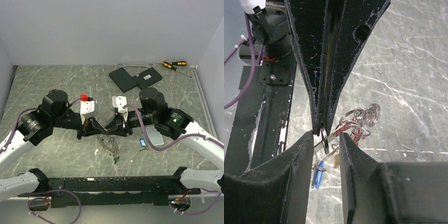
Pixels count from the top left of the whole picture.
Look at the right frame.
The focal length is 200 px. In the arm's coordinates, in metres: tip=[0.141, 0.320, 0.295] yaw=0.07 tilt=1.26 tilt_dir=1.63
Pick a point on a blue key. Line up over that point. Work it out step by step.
Blue key: at (319, 173)
Where the gripper would land: (327, 136)
Gap right in the picture ≈ -0.020 m
Gap up in the picture ≈ 0.001 m
Picture right, in the arm's axes = (cos(yaw), sin(yaw)) = (cos(0.07), sin(0.07)) = (0.998, 0.070)
Picture up, in the arm's axes = (-sin(yaw), cos(yaw)) = (-0.070, 0.998)
Move = gap right × picture right + gap up × picture up = -0.020 × (0.998, 0.070) + 0.001 × (-0.070, 0.998) = (-0.020, 0.000) m
Target = tip + move = (0.141, 0.320) + (-0.020, 0.000) = (0.121, 0.320) m
Length of the move = √((-0.020)² + 0.000²) = 0.02000 m
Already lined up (within 0.02 m)? 0.02000 ≥ 0.02, so no
